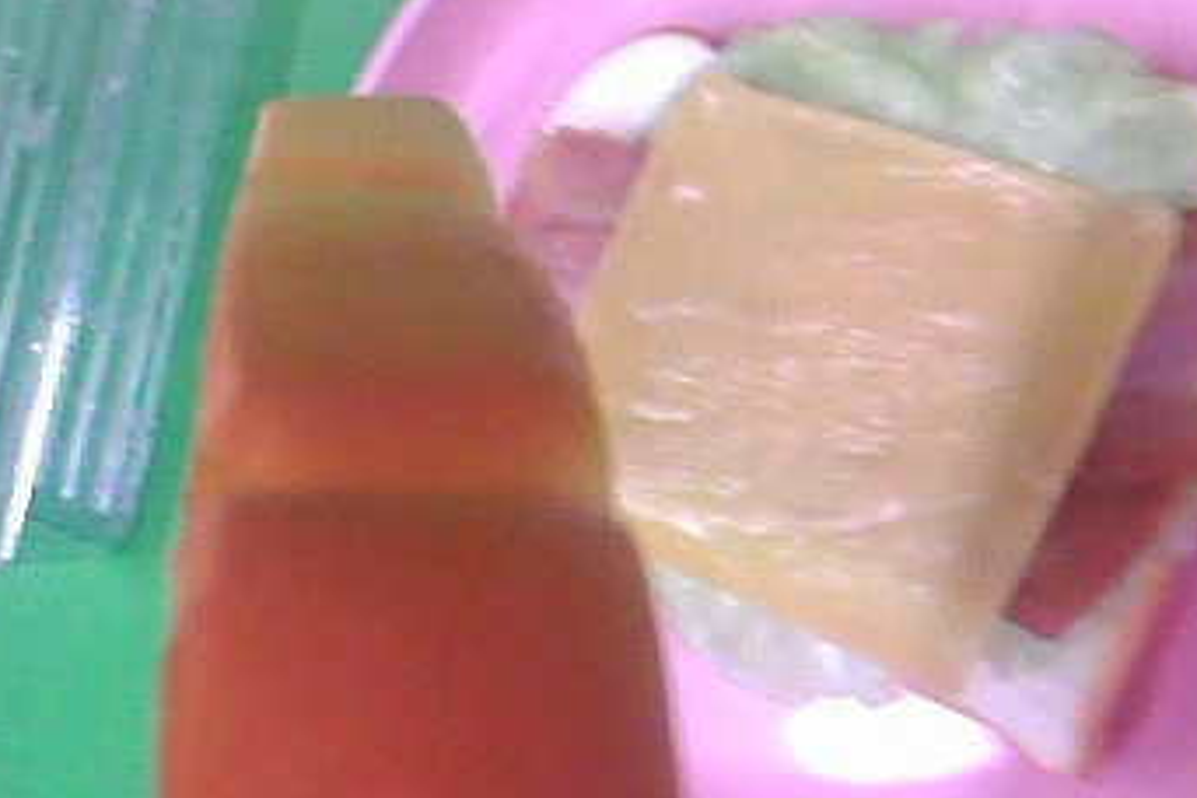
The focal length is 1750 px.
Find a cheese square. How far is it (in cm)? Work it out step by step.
Pixel: (855, 330)
Endpoints: (611, 251), (1072, 464)
Apparent size = √((1072 - 611)² + (464 - 251)²) = 508 px
True size ≈ 8.4 cm
Distance = focal length · true size / apparent size = 1750 · 8.4 / 508 = 28.9 cm
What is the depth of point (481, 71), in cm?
34.1
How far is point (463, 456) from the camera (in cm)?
7.2
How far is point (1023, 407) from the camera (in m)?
0.268
